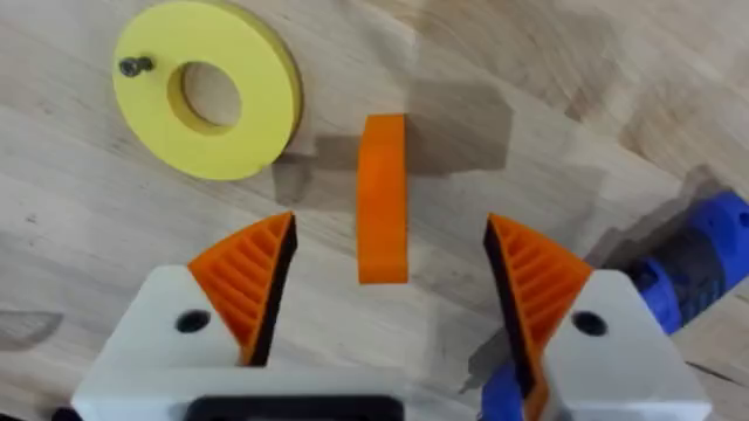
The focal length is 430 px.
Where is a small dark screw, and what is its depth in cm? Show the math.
Pixel: (136, 67)
Edges: (120, 69), (151, 61)
Size in the image = √((151 - 120)² + (69 - 61)²) = 32 px
True size ≈ 1.5 cm
Distance from the camera = focal length · true size / size in the image = 430 · 1.5 / 32 = 20.2 cm
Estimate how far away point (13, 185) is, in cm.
26.1
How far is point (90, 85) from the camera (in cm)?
22.6
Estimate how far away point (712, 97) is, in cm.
21.4
